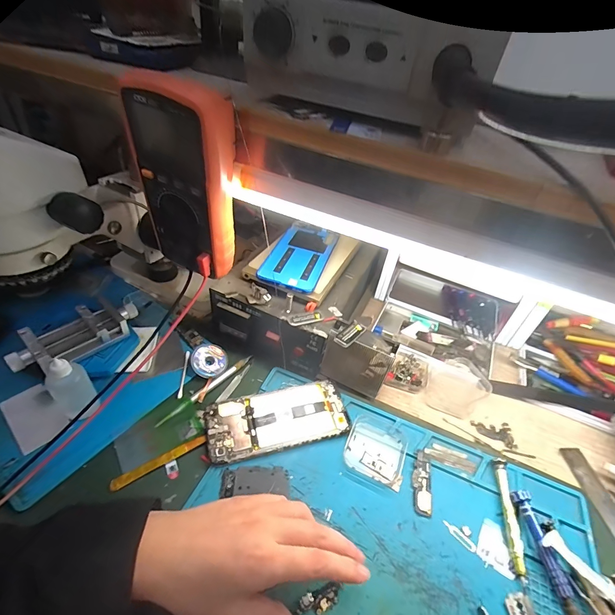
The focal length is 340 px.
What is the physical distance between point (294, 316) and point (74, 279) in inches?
14.42

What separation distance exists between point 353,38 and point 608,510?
524mm

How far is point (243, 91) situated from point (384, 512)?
428 mm

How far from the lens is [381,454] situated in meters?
0.381

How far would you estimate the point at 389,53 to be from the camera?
0.762ft

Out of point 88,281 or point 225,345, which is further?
point 88,281

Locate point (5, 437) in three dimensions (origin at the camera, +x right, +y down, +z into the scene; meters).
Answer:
(-0.308, 0.132, 0.345)

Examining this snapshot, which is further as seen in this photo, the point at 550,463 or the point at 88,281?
the point at 88,281

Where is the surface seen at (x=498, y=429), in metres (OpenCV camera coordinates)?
(0.241, 0.154, 0.428)

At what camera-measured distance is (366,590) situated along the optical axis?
0.293m

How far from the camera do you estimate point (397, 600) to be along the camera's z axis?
29.0 cm

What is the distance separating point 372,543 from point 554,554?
0.174 m

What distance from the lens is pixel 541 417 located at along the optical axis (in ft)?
1.463

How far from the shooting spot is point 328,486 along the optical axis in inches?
13.90

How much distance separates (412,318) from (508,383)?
163 millimetres

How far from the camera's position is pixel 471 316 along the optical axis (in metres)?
0.554

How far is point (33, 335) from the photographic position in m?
0.398

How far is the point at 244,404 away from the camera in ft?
1.325

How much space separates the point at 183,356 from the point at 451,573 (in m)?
0.374

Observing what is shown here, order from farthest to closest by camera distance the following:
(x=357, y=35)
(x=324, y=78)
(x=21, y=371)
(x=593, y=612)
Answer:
(x=21, y=371)
(x=593, y=612)
(x=324, y=78)
(x=357, y=35)

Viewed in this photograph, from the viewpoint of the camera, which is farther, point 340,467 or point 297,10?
point 340,467

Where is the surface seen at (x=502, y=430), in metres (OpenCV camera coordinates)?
(0.246, 0.155, 0.427)

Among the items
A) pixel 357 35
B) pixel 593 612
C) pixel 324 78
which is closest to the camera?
pixel 357 35
